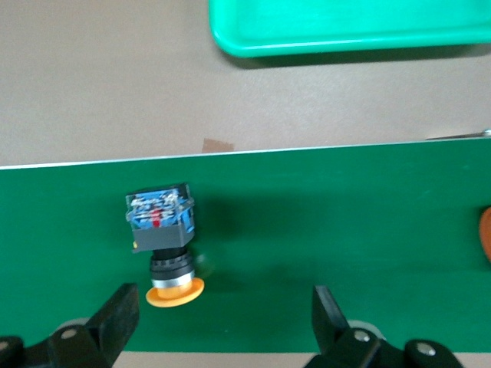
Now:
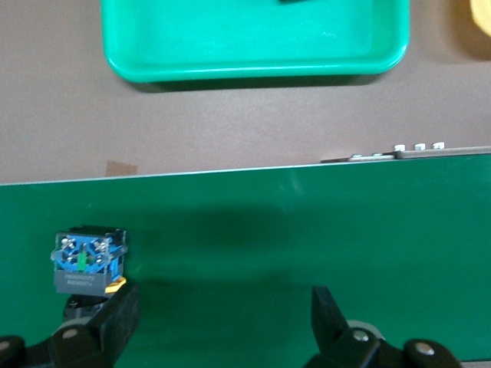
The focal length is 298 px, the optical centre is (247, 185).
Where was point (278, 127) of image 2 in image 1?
[382, 103]
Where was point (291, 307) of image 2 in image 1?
[413, 287]
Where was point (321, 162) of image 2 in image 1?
[427, 139]
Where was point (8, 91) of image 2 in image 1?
[110, 70]
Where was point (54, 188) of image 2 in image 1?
[174, 161]
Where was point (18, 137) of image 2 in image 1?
[119, 115]
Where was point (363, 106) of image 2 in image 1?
[478, 79]
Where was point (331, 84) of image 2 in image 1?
[442, 57]
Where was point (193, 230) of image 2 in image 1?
[314, 205]
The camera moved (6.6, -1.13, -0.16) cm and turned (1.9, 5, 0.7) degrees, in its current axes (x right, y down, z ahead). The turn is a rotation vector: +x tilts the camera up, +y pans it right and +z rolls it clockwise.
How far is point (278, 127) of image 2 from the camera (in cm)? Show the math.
In image 1: (382, 103)
Lens distortion: small
With the camera's turn undone = (382, 103) rotated by (-1.9, -5, -0.7) degrees = (350, 115)
Disparity in x = 350 - 278 = 72 px
Pixels from centre = 350 - 247 = 103 px
Depth = (focal length · move right - pixels from centre · move ahead) / disparity = (298 · 6.6 - 103 · (-0.16)) / 72 = (1966.8 - (-16.48)) / 72 = 1983.28 / 72 = 27.5 cm
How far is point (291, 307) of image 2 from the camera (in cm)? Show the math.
In image 1: (413, 287)
Lens distortion: small
With the camera's turn undone = (413, 287) rotated by (-1.9, -5, -0.7) degrees = (383, 292)
Disparity in x = 383 - 291 = 92 px
Pixels from centre = 383 - 247 = 136 px
Depth = (focal length · move right - pixels from centre · move ahead) / disparity = (298 · 6.6 - 136 · (-0.16)) / 92 = (1966.8 - (-21.76)) / 92 = 1988.56 / 92 = 21.6 cm
